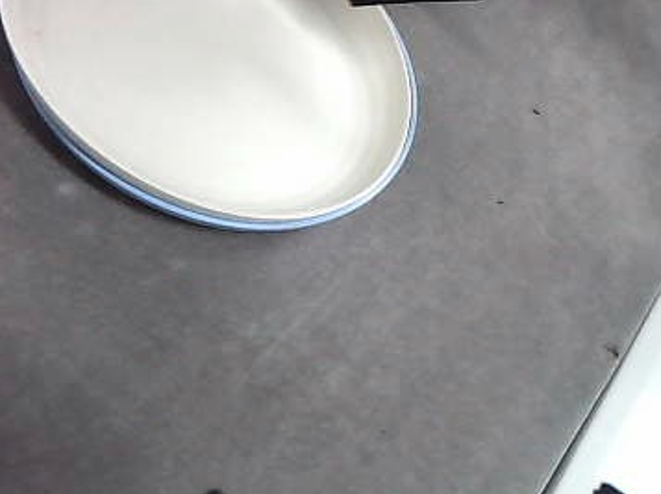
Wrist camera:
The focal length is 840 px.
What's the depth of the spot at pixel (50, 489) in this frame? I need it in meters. 0.328 meters
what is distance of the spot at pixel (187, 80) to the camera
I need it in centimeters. 43.7 centimeters
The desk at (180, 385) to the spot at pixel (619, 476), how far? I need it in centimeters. 22.6 centimeters
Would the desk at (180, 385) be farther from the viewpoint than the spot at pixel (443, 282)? no
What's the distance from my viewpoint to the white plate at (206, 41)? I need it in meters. 0.453 meters
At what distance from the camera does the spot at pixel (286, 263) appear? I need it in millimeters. 412 millimeters
